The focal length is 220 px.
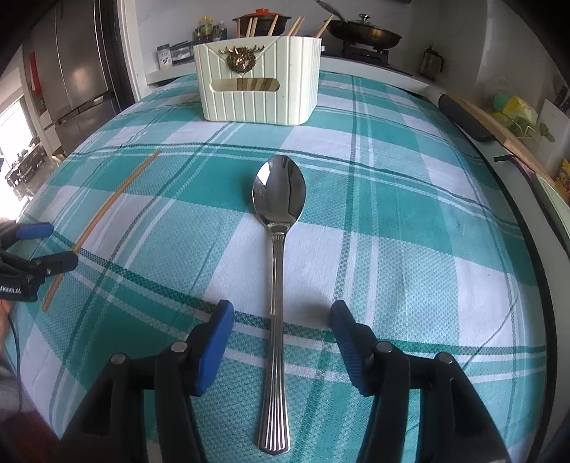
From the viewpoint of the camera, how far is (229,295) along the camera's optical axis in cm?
13.0

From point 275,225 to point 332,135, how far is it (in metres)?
0.168

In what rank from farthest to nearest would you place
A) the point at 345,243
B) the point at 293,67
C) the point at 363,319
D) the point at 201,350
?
the point at 293,67
the point at 345,243
the point at 363,319
the point at 201,350

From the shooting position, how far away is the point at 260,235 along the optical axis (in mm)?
156

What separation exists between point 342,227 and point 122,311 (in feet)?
0.567

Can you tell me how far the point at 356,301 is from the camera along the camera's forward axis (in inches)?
5.01

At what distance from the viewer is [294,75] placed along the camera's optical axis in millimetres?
201

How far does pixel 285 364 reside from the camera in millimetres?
106

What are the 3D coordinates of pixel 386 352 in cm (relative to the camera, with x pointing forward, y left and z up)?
(6.8, -3.9, -4.0)

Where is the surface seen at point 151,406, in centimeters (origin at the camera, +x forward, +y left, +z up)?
(8.5, 7.6, -9.3)

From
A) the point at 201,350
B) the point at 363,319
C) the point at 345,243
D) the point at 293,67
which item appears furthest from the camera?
the point at 293,67

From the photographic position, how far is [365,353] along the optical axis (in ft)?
0.227

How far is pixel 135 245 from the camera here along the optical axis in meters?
0.149

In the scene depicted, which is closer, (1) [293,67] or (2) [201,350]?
(2) [201,350]

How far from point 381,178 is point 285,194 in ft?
0.354

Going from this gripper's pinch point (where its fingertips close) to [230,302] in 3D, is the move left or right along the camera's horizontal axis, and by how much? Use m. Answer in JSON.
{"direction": "left", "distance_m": 0.029}

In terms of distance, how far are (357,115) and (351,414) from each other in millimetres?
379

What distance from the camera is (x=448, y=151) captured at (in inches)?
10.05

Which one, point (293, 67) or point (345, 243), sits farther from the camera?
point (293, 67)

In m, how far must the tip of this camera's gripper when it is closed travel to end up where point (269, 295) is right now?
0.010

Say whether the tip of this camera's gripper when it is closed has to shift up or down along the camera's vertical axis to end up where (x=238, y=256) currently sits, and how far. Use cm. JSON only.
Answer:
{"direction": "up", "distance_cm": 2.9}

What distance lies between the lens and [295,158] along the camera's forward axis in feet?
0.700

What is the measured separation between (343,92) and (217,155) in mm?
358

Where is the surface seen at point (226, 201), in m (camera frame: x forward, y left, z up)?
(0.177, 0.046, 0.038)

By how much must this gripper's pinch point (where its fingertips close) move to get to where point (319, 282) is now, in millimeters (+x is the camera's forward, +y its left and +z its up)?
(6, -23, 14)

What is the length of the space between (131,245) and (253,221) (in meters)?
0.104

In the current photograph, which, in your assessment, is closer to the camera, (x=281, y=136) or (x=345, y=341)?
(x=345, y=341)
